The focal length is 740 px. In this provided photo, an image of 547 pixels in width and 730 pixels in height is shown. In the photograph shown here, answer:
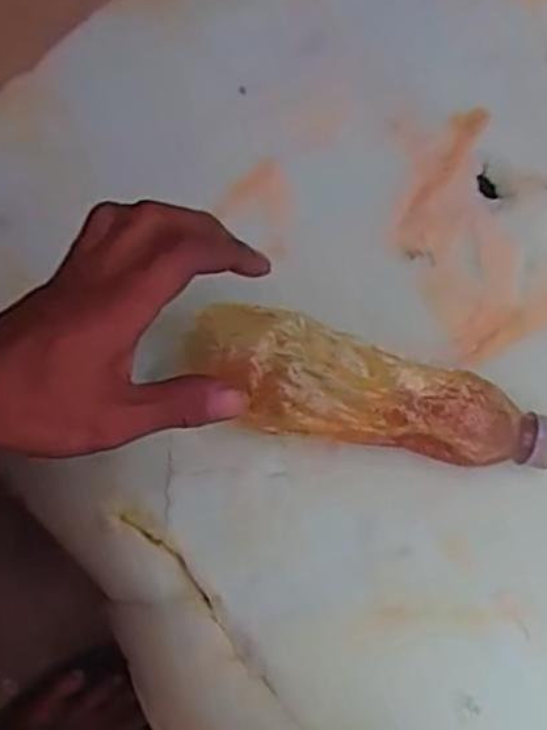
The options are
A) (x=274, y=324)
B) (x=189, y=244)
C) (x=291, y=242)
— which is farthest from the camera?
(x=291, y=242)

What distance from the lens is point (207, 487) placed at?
1.482 ft

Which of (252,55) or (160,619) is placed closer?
(160,619)

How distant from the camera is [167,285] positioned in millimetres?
350

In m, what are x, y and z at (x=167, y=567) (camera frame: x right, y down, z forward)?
(-0.062, 0.122, 0.443)

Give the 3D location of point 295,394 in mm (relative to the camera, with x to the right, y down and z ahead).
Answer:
(14, 18, 421)

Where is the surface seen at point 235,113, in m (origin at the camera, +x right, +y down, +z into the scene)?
(-0.021, -0.165, 0.530)

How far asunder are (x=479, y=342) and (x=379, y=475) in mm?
114

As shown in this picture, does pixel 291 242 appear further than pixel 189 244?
Yes

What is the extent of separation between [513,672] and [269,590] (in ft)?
0.498

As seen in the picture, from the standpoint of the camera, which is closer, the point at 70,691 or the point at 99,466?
the point at 99,466

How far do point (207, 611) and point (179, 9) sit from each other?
38.0 cm

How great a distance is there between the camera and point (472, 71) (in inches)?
21.02

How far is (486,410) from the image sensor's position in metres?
0.407

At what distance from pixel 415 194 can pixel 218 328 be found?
0.585 feet

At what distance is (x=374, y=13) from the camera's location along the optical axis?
534mm

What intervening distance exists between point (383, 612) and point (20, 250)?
33.0 centimetres

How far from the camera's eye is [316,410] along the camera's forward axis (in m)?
0.421

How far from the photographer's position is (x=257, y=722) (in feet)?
1.365

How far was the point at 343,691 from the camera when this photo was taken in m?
0.410

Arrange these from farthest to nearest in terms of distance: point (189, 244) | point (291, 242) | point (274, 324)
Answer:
point (291, 242), point (274, 324), point (189, 244)

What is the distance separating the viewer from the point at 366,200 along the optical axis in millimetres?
514
